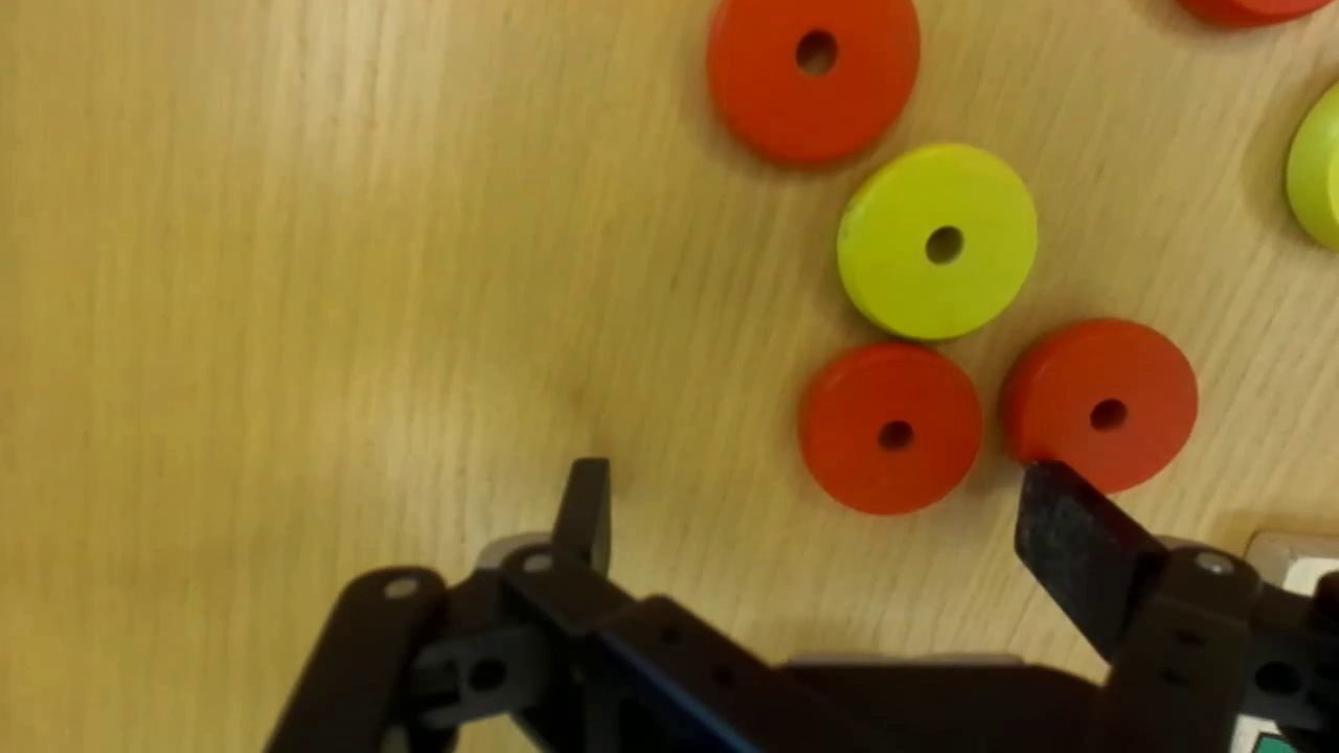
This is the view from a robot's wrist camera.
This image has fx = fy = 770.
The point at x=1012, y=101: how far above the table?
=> Its height is 0.0 cm.
